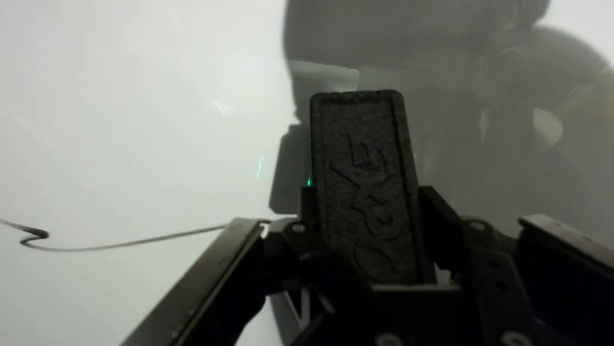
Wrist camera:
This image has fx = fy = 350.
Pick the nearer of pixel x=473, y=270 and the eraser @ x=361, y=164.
pixel x=473, y=270
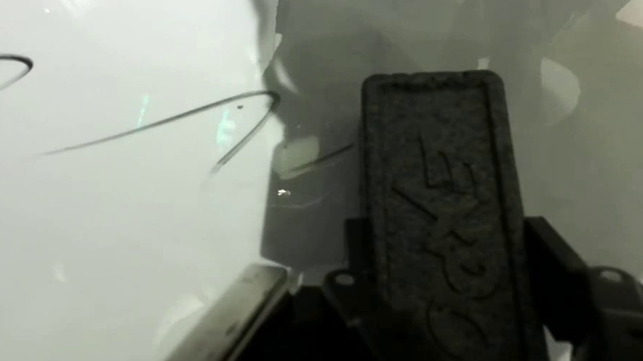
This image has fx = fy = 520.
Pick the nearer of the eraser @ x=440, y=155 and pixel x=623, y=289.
pixel x=623, y=289
